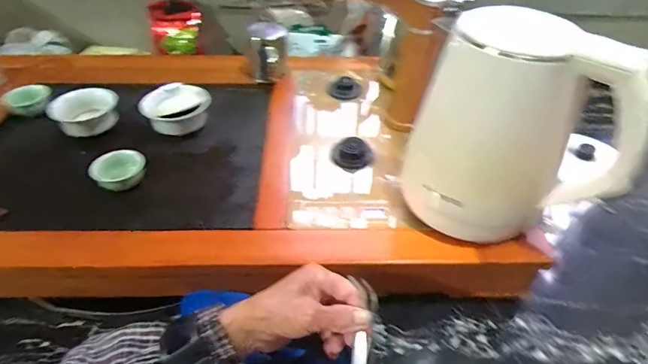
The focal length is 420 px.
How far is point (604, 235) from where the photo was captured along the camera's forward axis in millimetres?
554

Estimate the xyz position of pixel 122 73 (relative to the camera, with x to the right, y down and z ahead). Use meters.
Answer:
(-0.373, -0.201, 0.785)

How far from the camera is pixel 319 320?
345 millimetres

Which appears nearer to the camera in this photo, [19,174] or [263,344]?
[263,344]

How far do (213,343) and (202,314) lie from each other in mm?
28

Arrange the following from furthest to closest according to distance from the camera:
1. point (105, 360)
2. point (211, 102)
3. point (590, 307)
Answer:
point (211, 102) → point (590, 307) → point (105, 360)

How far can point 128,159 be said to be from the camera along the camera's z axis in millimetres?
546

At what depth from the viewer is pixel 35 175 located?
57.3 cm

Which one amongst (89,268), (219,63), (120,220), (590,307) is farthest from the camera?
(219,63)

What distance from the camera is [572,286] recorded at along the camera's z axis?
0.502 meters

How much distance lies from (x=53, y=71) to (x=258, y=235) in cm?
59.1

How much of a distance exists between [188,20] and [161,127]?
370mm

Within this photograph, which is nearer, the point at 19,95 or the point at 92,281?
the point at 92,281

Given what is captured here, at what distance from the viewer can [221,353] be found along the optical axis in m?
0.346

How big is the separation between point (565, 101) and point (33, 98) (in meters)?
0.738

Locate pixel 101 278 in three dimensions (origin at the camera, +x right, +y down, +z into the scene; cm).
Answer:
(-23.7, 10.3, 45.1)

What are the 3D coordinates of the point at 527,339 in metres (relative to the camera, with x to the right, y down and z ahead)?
(0.220, 0.170, 0.459)

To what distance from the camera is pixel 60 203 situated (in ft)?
1.782

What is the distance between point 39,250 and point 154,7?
629mm

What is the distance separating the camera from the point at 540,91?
0.362 metres

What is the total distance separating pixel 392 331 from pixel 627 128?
0.964 ft

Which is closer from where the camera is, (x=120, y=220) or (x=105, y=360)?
(x=105, y=360)

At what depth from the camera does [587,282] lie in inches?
19.92
